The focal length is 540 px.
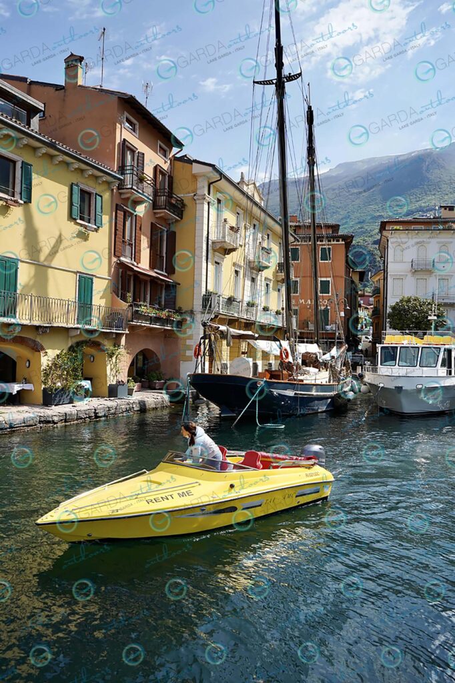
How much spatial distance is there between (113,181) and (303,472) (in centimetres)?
1938

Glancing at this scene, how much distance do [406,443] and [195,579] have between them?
12.5m

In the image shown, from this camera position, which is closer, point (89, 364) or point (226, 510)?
point (226, 510)

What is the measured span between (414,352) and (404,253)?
32293 mm

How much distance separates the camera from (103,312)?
81.3ft

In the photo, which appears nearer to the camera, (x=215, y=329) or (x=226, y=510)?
(x=226, y=510)

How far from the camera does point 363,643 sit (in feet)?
20.0

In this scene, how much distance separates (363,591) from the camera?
7.31 m

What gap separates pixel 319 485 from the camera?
10.8 meters

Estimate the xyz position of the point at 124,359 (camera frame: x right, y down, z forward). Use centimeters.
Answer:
(-497, 88, 2612)

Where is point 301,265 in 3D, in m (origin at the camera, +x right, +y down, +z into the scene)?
(7.79, -8.00, 56.78)

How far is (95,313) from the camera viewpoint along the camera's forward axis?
952 inches

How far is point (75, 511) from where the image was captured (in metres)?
7.80

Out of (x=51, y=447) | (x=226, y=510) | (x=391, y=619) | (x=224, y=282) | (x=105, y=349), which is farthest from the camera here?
(x=224, y=282)

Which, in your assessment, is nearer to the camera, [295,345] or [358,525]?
[358,525]

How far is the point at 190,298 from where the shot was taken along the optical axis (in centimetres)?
3189

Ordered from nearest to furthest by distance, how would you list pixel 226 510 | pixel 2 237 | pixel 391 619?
pixel 391 619 → pixel 226 510 → pixel 2 237

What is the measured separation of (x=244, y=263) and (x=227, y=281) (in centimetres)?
169

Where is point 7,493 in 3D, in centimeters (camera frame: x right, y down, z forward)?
(-442, 306, 1088)

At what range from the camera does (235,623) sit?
6371 mm

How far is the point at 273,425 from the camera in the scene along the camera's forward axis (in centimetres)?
2152

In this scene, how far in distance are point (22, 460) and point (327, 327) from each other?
148 feet

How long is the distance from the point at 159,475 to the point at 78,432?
9.58 m
